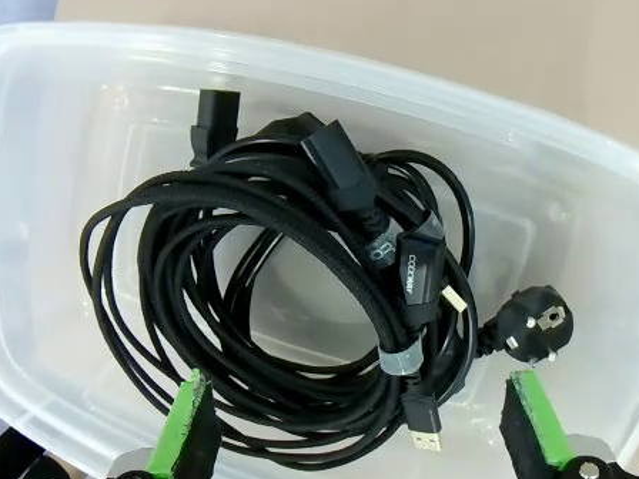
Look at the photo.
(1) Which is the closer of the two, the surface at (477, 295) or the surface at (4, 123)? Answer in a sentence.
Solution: The surface at (4, 123) is nearer the lens.
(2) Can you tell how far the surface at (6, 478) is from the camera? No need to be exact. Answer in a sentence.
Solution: I'd say 1105 mm.
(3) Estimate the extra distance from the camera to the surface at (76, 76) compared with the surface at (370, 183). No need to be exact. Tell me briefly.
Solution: Around 72 mm deeper.
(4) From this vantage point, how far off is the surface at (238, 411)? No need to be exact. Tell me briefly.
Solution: Estimated at 257 mm.
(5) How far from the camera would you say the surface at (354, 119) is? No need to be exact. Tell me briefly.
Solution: Depth: 268 mm.
